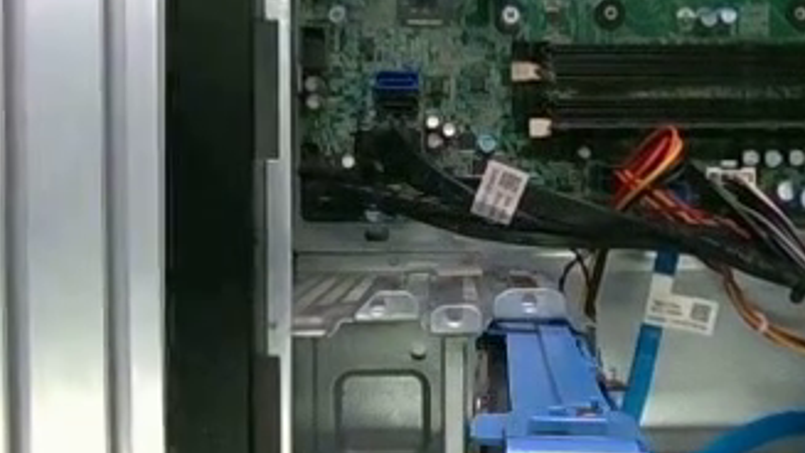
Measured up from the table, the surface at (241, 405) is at 174 mm.
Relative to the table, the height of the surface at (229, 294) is 174 mm.
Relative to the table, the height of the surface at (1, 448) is 0 mm.
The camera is 390 mm above the table.
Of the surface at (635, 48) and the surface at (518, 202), the surface at (518, 202) is higher.
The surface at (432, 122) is 27 mm above the table.
